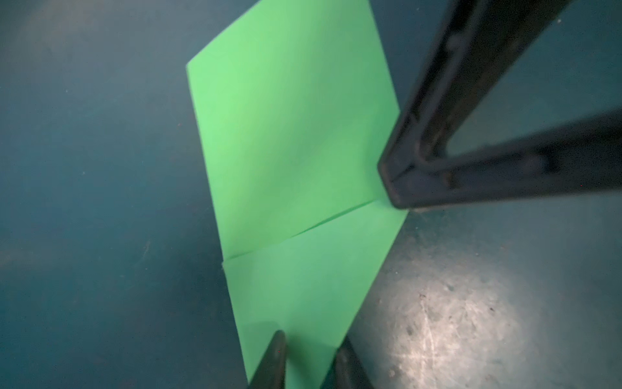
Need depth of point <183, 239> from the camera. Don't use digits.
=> Thirteen centimetres.
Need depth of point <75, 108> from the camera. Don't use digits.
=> Sixteen centimetres.
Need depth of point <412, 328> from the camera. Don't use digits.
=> Ten centimetres.
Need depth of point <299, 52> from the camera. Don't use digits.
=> Thirteen centimetres.
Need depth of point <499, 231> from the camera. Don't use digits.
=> Ten centimetres.
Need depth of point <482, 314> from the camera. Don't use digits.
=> Ten centimetres.
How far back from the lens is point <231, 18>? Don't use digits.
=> Fifteen centimetres.
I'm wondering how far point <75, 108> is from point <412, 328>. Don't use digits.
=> Twenty-six centimetres.
